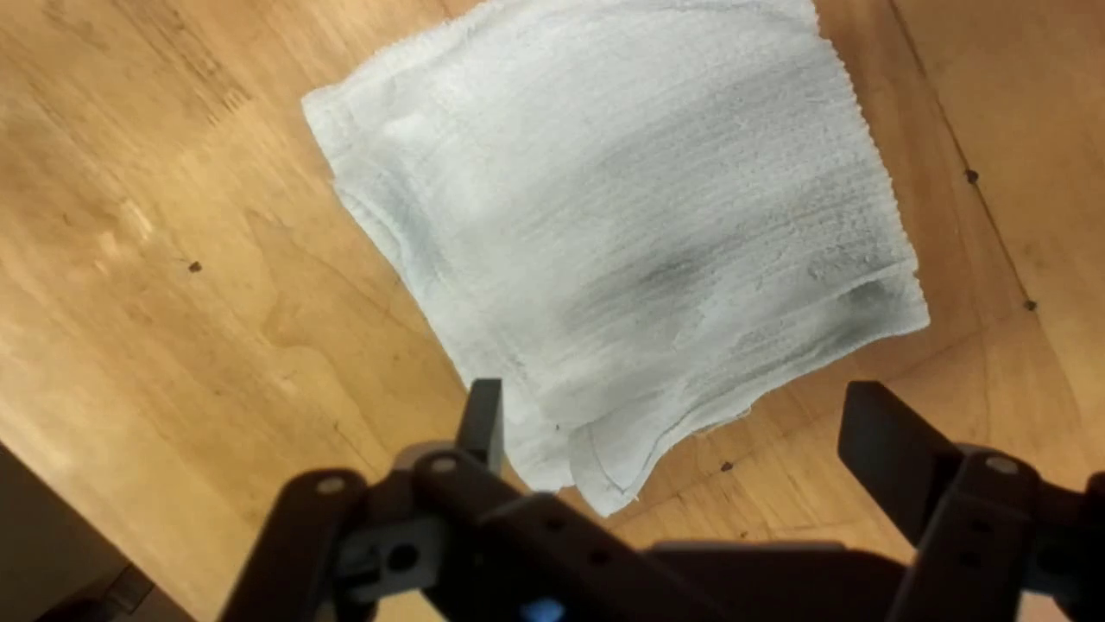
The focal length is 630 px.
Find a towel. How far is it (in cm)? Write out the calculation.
Location: (611, 180)
Edge pixels: (429, 321), (845, 72)
Size in the image = √((845 - 429)² + (321 - 72)²) = 485 px
Actual size ≈ 19.0 cm
Distance = focal length × actual size / size in the image = 630 × 19.0 / 485 = 24.7 cm
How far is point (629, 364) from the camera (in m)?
0.274
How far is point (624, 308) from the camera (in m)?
0.264
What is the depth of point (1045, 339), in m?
0.287
